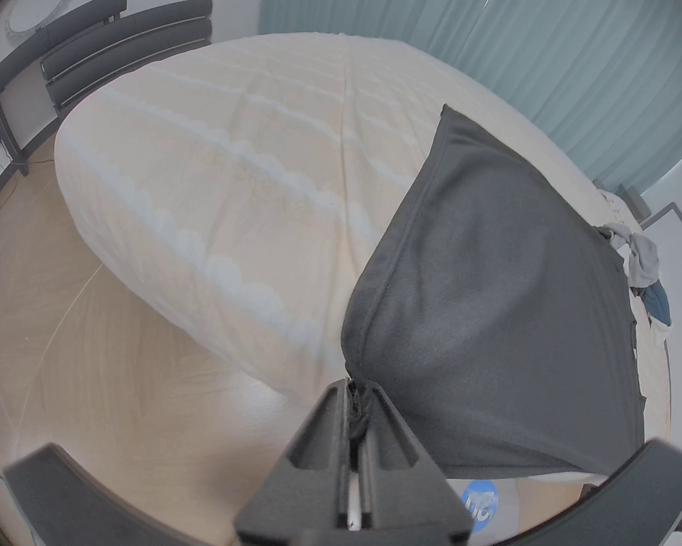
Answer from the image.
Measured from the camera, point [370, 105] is 23cm away.
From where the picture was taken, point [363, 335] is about 11cm away.
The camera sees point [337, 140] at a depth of 17cm.
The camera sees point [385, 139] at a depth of 20cm.
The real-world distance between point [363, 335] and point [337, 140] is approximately 16cm.
